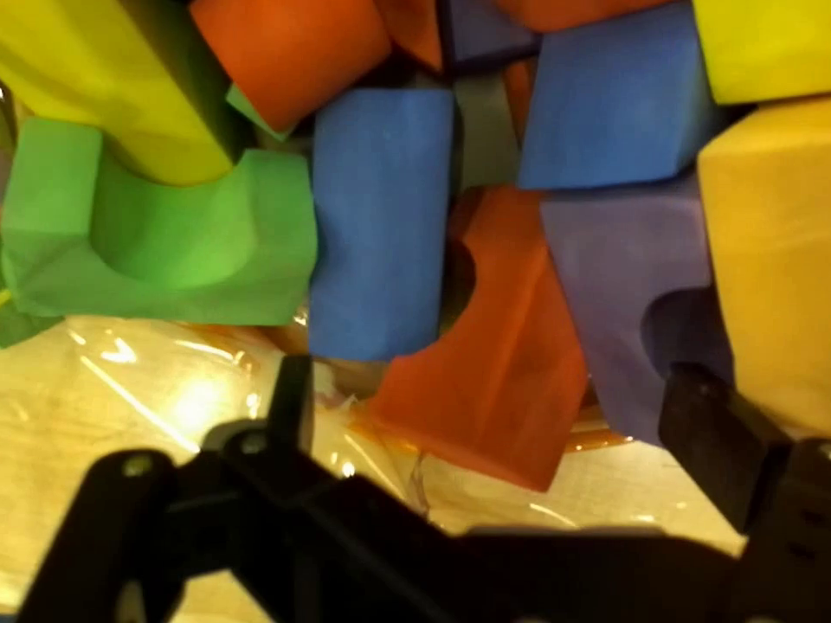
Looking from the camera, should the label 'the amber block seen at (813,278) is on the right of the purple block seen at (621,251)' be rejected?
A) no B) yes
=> A
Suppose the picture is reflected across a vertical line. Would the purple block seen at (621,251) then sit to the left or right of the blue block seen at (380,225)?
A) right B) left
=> B
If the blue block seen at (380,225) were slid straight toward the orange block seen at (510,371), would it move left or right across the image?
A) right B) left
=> A
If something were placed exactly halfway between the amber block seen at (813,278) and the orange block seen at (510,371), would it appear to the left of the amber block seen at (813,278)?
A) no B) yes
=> B
